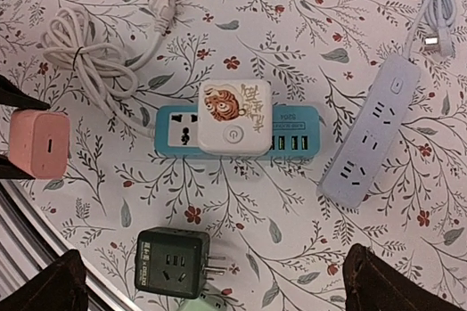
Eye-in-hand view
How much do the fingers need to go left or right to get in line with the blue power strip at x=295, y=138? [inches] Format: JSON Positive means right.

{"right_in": 3.1}

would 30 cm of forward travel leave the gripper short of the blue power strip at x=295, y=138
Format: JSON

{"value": false}

